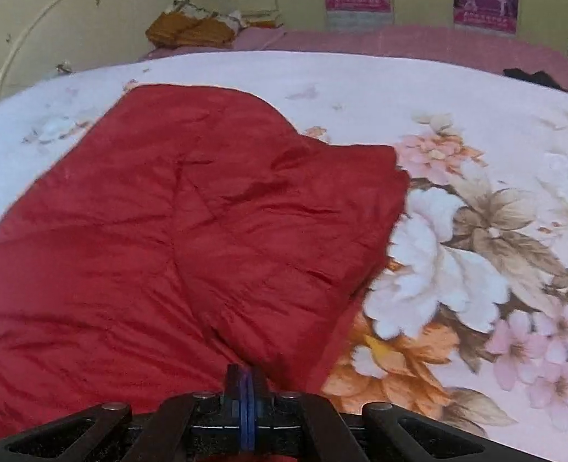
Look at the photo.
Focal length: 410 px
estimated 3D distance, the point at (175, 108) to the cream headboard near (68, 24) - 50.3in
the cream headboard near (68, 24) camera range - 45.9in
the point at (401, 144) depth - 14.7in
the point at (228, 336) distance to camera - 6.1in
the point at (411, 158) range from camera - 14.0in
depth at the point at (175, 108) - 11.1in
